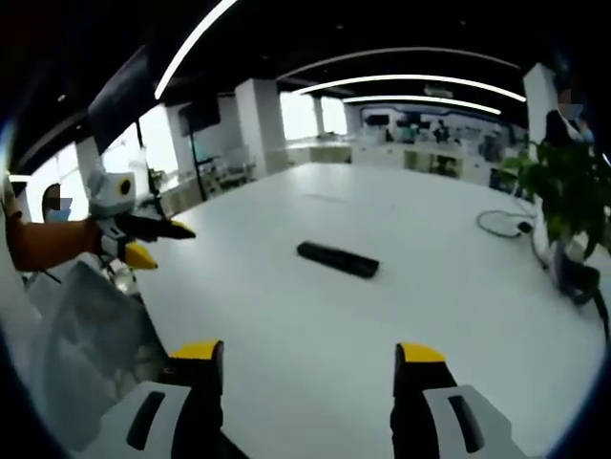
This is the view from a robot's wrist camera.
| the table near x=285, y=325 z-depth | 24cm |
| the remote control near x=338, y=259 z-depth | 33cm |
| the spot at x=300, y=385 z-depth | 17cm |
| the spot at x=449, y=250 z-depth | 33cm |
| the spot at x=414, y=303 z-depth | 24cm |
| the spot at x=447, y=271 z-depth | 28cm |
